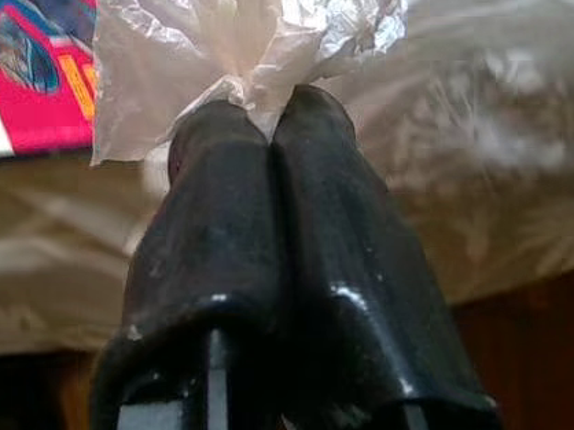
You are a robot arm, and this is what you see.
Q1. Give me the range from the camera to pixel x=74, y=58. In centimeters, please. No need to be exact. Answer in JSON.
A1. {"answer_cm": 24}

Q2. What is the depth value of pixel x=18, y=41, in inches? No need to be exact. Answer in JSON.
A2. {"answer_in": 9}

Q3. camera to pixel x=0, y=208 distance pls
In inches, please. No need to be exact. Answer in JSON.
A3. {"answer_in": 10}

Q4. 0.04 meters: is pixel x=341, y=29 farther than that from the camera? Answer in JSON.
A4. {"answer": true}

